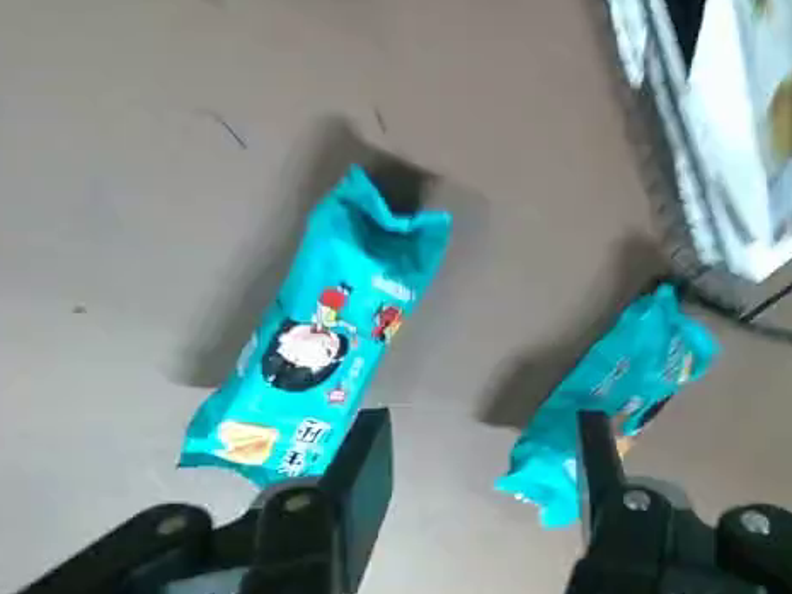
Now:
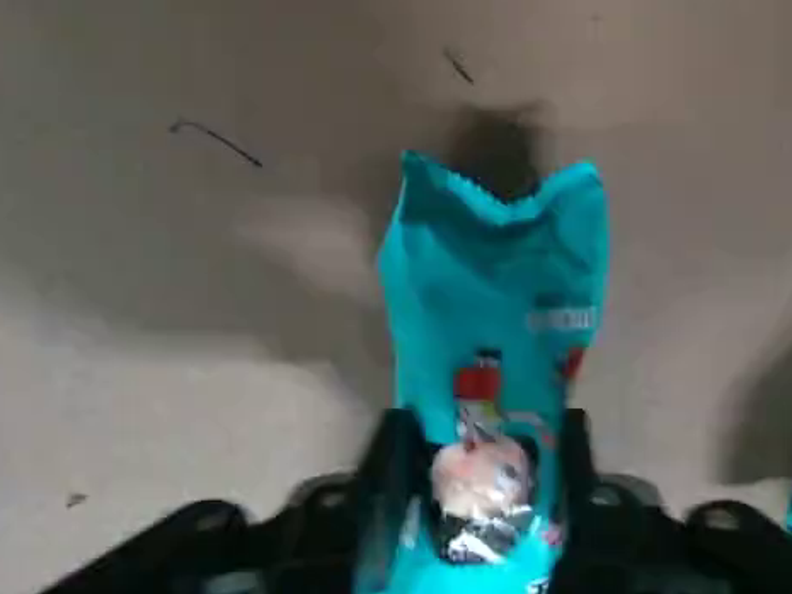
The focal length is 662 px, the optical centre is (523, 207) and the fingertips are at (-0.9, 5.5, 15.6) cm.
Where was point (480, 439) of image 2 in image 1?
[320, 329]
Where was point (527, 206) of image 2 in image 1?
[403, 223]
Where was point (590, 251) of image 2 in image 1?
[427, 261]
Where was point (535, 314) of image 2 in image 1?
[381, 280]
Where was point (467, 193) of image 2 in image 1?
[376, 200]
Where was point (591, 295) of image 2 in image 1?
[417, 284]
